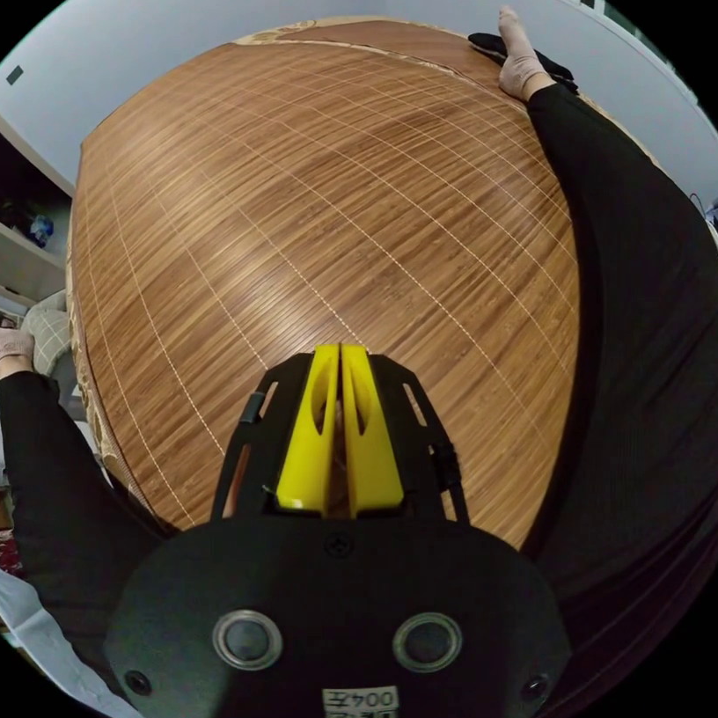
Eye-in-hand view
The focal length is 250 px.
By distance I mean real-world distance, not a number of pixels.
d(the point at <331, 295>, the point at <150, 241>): 29 cm
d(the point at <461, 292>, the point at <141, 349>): 36 cm
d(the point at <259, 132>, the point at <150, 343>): 38 cm
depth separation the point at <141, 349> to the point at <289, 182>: 5 cm
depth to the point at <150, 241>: 25 cm
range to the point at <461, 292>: 24 cm
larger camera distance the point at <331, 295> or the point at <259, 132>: The point at <259, 132>
